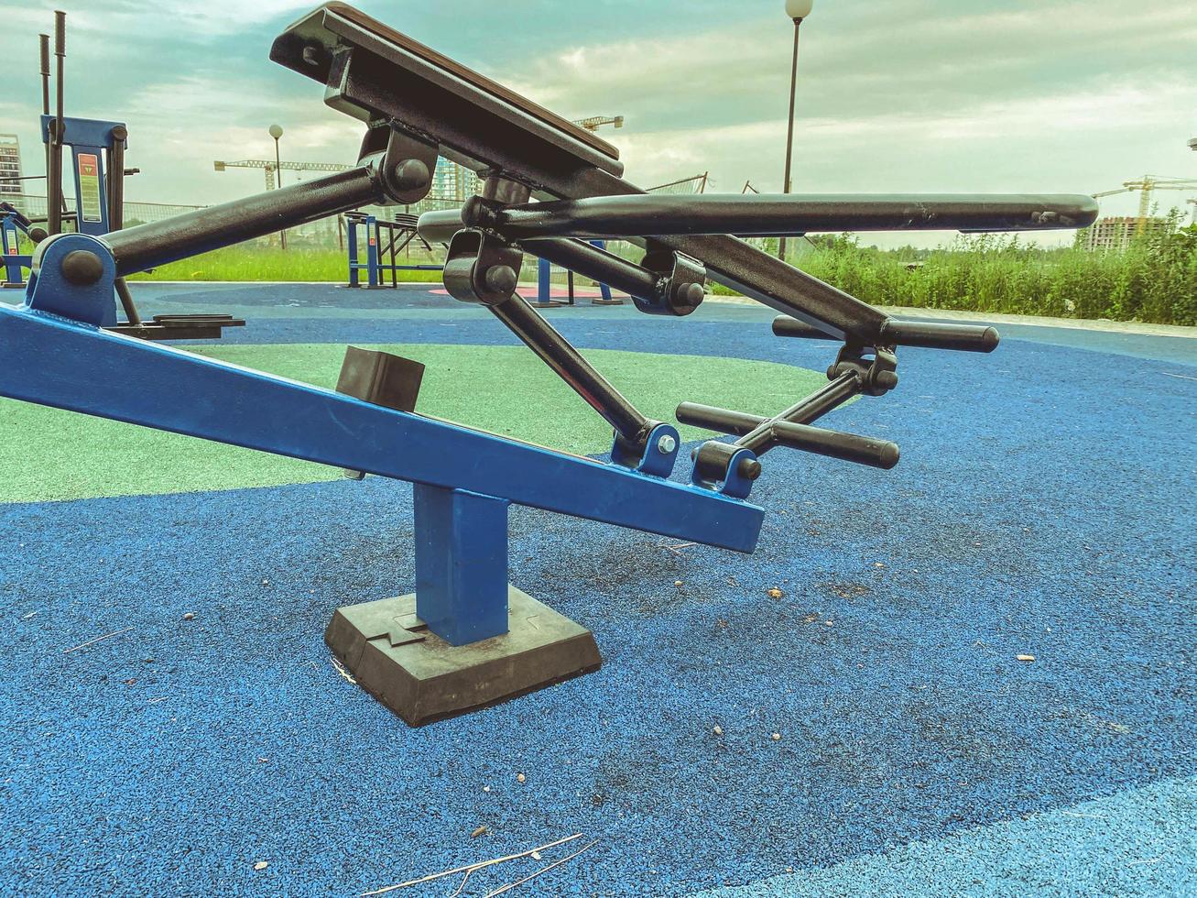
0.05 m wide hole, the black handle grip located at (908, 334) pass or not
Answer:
Yes.
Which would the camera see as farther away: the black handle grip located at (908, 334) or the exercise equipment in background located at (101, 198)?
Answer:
The exercise equipment in background.
